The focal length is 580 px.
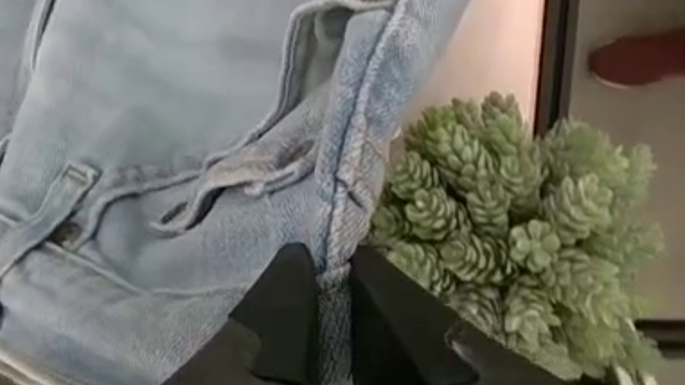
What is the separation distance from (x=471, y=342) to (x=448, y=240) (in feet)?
0.60

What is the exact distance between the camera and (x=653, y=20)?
1.28 metres

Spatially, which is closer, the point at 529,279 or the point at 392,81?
the point at 392,81

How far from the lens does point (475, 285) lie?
0.822ft

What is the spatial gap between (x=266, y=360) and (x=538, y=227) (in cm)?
20.5

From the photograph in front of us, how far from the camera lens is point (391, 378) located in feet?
0.24

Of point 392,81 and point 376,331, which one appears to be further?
point 392,81

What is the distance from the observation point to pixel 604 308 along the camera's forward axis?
24.6cm

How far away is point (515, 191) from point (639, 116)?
3.846 ft

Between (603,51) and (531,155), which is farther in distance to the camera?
(603,51)

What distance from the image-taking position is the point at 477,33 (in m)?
0.35

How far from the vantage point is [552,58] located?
1.193 ft

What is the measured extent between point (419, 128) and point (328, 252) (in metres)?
0.18

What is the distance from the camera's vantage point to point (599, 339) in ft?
0.82

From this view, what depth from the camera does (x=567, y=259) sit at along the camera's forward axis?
250mm

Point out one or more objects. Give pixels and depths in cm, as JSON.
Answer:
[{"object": "small green succulent plant", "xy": [507, 213], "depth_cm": 25.9}]

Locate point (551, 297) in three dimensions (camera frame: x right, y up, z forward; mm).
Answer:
(85, -43, 251)

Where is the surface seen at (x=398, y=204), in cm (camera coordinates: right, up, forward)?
(2.3, -0.5, 25.9)
